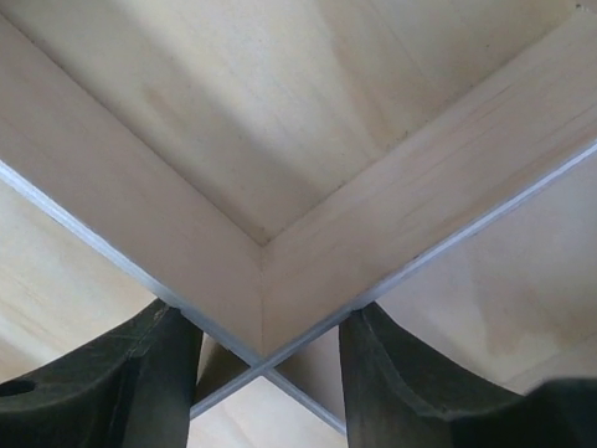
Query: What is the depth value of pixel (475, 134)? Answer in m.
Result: 0.12 m
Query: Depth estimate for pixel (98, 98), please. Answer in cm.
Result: 13 cm
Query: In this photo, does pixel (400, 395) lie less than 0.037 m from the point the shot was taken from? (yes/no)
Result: no
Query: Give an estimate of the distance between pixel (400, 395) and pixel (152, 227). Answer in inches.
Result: 3 in
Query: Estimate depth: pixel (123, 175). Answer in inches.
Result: 5 in
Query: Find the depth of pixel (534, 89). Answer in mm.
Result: 120 mm
